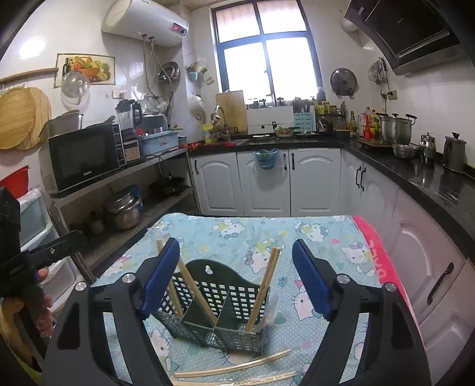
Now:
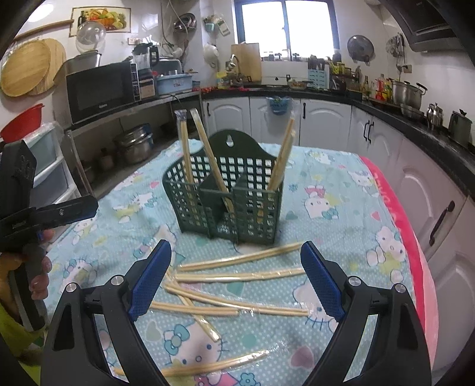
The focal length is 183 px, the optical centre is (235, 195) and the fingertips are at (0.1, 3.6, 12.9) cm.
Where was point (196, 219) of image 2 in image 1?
[185, 334]
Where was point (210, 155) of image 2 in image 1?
[191, 284]
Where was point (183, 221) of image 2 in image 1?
[174, 332]
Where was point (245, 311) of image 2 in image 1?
out of view
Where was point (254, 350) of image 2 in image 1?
out of view
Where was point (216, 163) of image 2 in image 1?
[197, 290]
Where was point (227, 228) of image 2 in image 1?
[215, 342]
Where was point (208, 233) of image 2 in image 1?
[199, 343]
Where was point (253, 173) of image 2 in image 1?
[237, 296]
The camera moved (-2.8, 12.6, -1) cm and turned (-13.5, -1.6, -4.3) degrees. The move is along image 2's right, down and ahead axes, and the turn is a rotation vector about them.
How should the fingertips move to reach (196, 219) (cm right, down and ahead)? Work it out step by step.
In image 1: (185, 334)
Lens distortion: too large to triangulate
Estimated depth ≈ 28.9 cm
Right of the camera ≈ -6.3 cm
Down from the camera ≈ 3.9 cm
Offset = (right, down, depth) − fingertips = (-6.3, 3.9, 28.9) − (0.1, 3.6, 12.9) = (-6.4, 0.3, 16.0) cm
Would closing now pinch that exact spot? no
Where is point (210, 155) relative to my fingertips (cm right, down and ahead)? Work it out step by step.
In image 1: (191, 284)
Lens distortion: too large to triangulate
Estimated depth ≈ 27.6 cm
Right of the camera = (x − centre x) × depth / focal length = (210 − 235) × 27.6 / 183 = -3.8 cm
Down from the camera = (y − centre y) × depth / focal length = (155 − 195) × 27.6 / 183 = -6.0 cm
Offset = (right, down, depth) − fingertips = (-3.8, -6.0, 27.6) − (0.1, 3.6, 12.9) = (-3.9, -9.6, 14.7) cm
Would closing now pinch that exact spot? no
